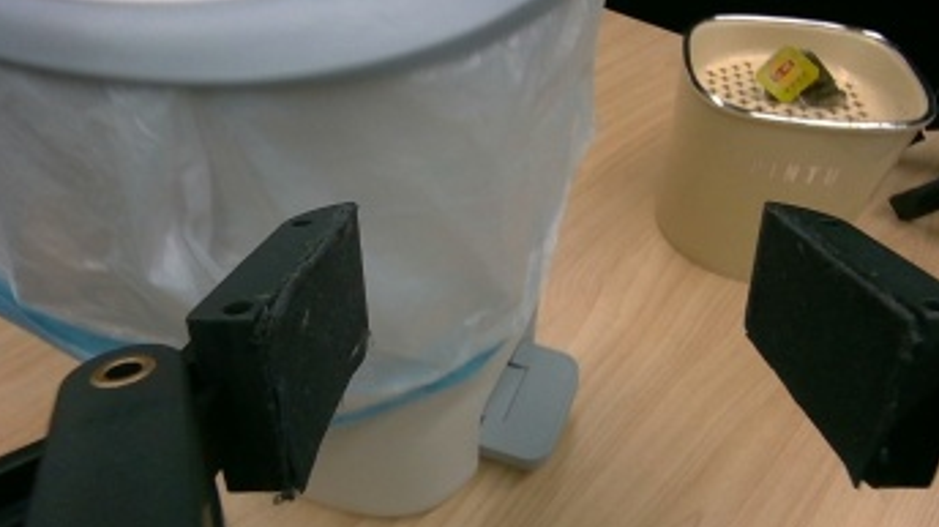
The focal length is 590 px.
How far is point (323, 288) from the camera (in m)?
0.087
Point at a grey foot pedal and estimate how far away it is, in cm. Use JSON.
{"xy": [533, 405], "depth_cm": 30.7}
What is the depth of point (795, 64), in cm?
37.0
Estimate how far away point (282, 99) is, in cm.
12.3
